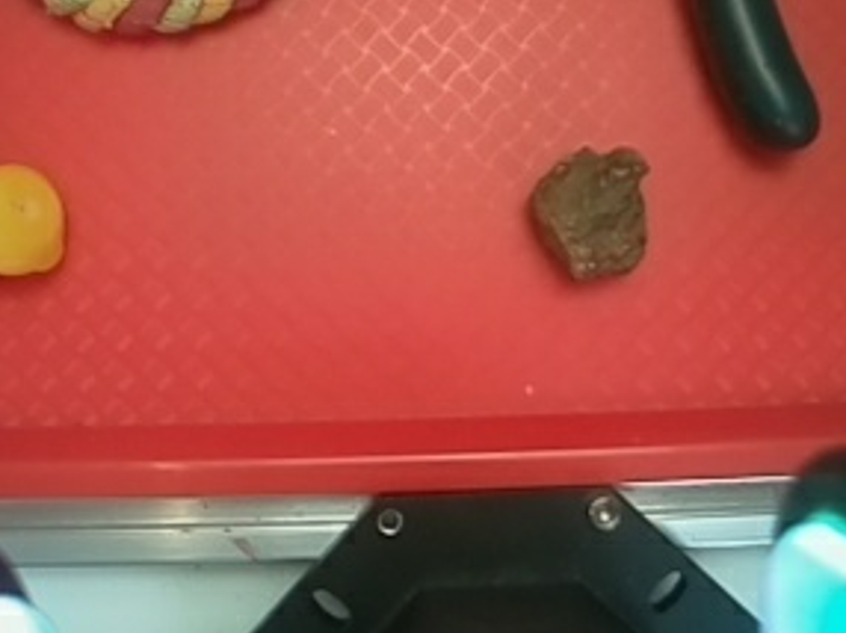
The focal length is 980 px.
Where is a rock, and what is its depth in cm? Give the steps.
Pixel: (590, 211)
Endpoints: (588, 149), (588, 282)
Apparent span = 282 - 149 = 133 px
Real span ≈ 3.5 cm
Depth = focal length * real span / apparent span = 980 * 3.5 / 133 = 25.8 cm
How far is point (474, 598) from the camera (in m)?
0.24
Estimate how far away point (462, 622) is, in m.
0.22
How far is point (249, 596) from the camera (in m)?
0.26
